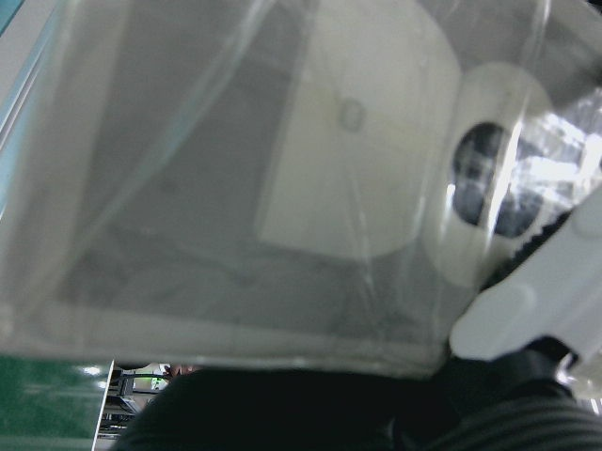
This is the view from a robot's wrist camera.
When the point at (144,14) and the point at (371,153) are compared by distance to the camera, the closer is the point at (144,14).
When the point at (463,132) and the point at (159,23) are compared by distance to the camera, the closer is the point at (159,23).
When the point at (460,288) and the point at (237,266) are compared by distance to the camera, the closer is the point at (237,266).
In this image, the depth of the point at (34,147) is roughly 5.7 inches.
